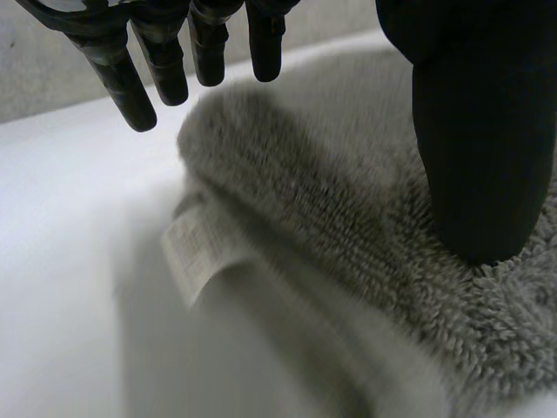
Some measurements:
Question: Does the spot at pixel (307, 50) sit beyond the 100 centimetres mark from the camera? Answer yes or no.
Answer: no

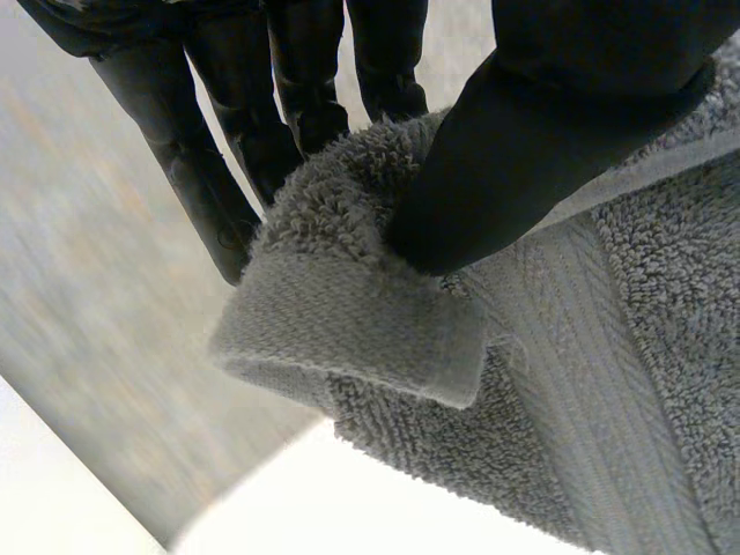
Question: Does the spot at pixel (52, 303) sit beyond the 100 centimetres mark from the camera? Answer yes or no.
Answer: no

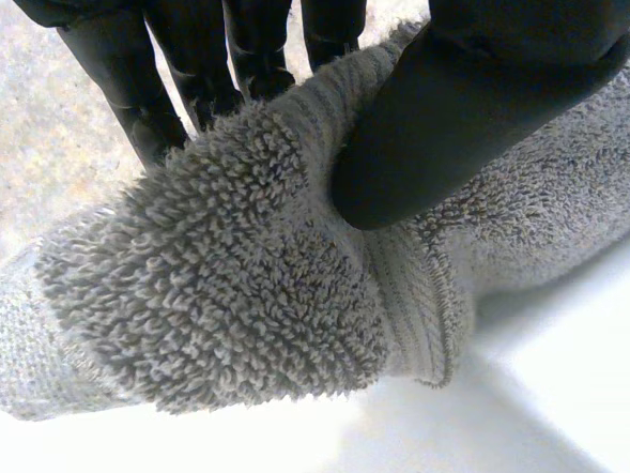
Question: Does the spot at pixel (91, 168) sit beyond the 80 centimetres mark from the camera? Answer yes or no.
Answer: no

